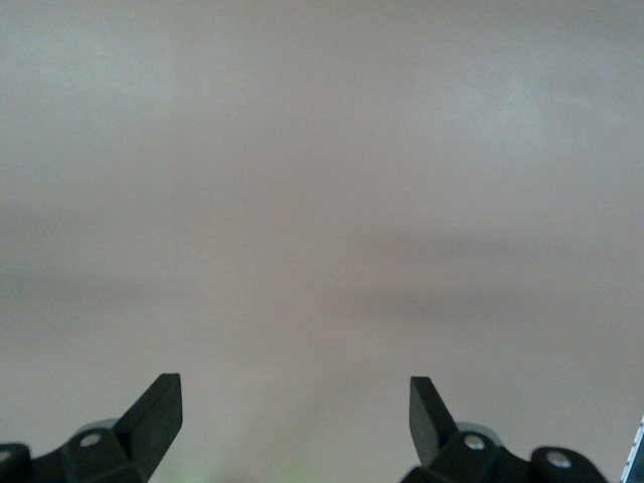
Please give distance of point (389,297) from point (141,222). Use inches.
13.4 inches
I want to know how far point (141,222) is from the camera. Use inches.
19.3 inches
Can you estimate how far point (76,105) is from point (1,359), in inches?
14.1 inches
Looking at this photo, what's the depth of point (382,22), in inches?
17.8 inches
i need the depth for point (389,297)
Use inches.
21.3 inches
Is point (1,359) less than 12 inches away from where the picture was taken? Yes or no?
No
